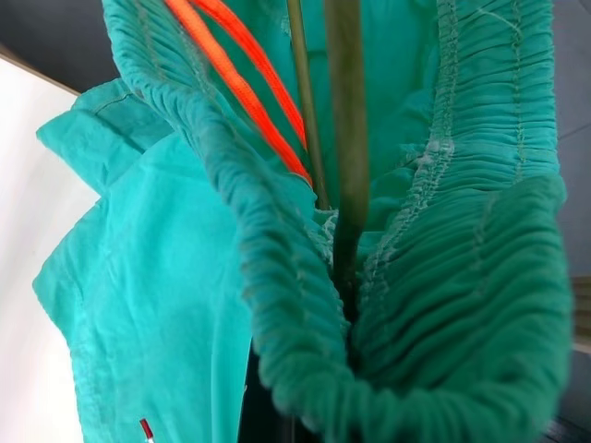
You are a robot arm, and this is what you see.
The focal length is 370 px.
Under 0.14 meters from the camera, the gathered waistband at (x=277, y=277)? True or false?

true

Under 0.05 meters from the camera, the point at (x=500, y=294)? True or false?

false

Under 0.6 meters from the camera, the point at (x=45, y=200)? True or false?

true

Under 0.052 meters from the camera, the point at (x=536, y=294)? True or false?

false

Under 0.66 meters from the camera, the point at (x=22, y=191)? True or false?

true

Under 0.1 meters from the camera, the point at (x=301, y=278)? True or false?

true

